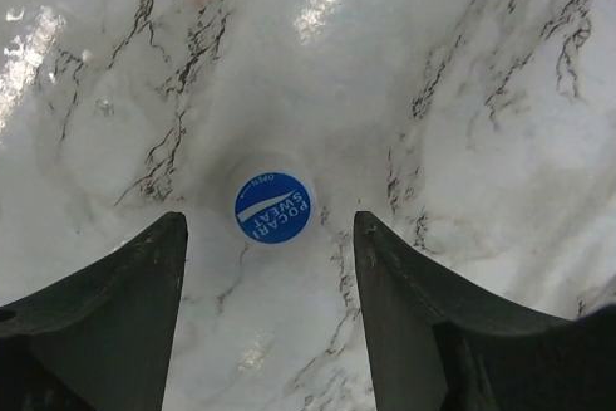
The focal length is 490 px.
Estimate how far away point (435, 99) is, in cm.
17.1
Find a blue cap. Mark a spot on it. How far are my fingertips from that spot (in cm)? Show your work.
Where the fingertips would meet: pixel (267, 223), depth ≈ 14.9 cm
Blue cap: pixel (272, 205), depth ≈ 15.7 cm
Ahead = object depth - fingertip depth = 15.7 - 14.9 = 0.8 cm
Right of the fingertips ≈ 0.1 cm
Down from the fingertips ≈ -0.5 cm
Distance = sqrt(ahead^2 + right^2 + down^2) = sqrt(0.8^2 + 0.1^2 + (-0.5)^2) = 0.9 cm
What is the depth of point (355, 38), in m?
0.16
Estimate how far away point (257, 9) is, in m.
0.15
